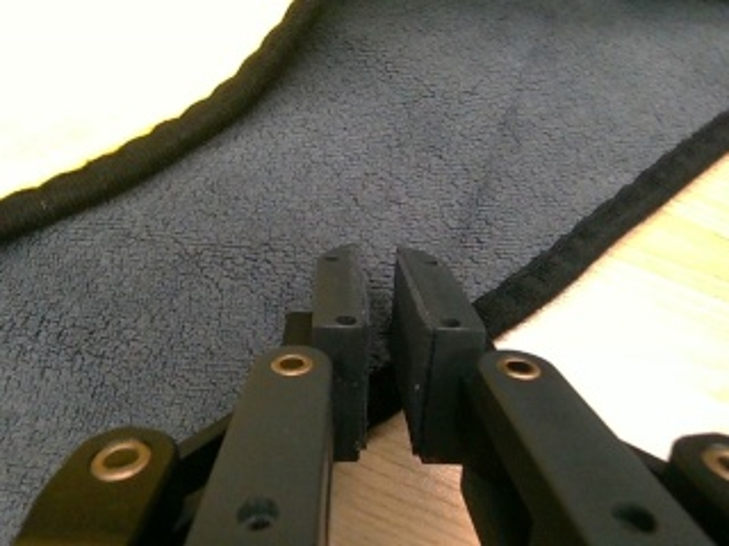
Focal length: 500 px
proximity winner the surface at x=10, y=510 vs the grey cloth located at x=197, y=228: surface at x=10, y=510
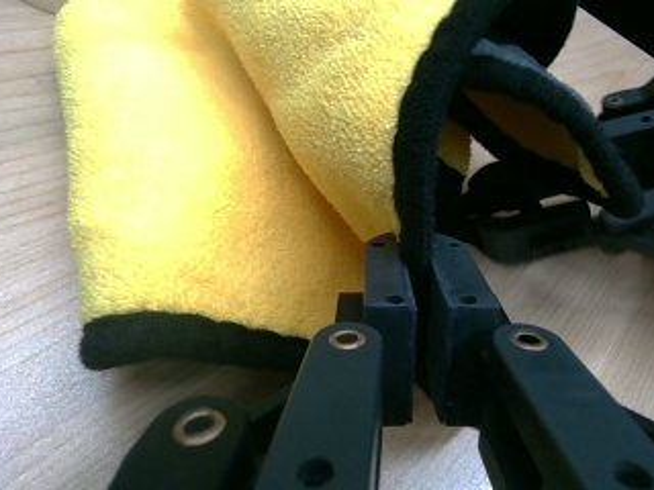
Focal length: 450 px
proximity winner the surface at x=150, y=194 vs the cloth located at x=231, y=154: surface at x=150, y=194
